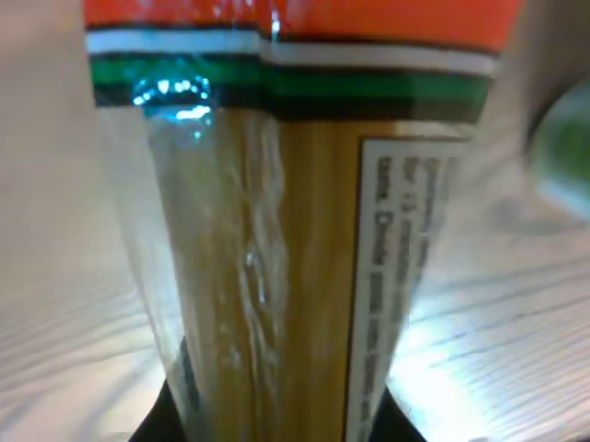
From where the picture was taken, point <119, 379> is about ten inches away.
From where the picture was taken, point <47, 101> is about eight inches away.
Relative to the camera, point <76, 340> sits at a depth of ten inches.
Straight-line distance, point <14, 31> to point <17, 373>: eight inches.
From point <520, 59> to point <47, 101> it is ten inches.
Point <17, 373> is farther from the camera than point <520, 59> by two inches.
